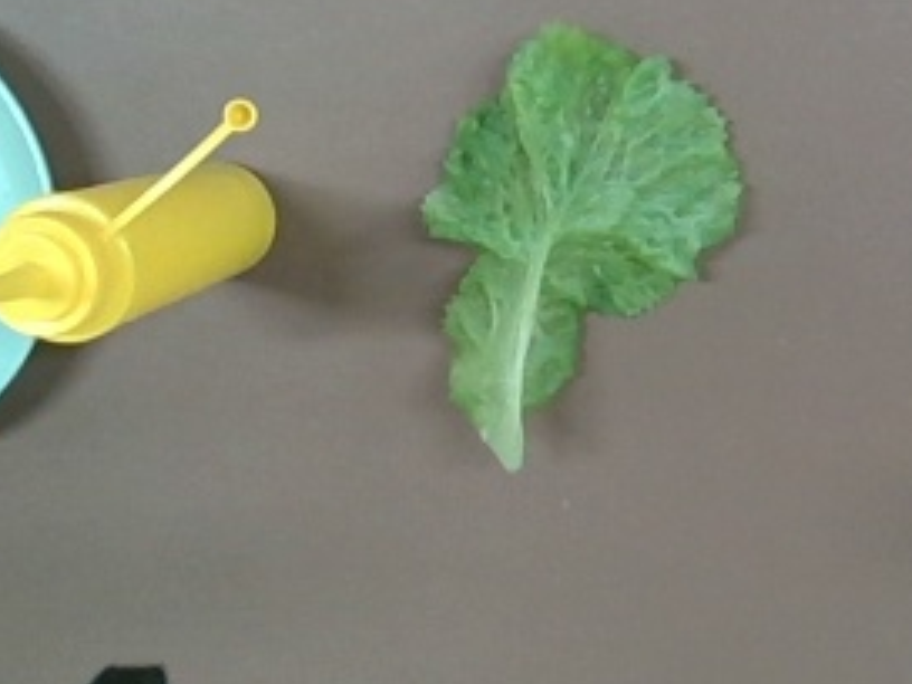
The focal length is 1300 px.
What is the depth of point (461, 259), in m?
0.541
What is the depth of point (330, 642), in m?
0.566
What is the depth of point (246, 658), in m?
0.568
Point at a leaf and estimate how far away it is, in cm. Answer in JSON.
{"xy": [591, 186], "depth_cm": 51.7}
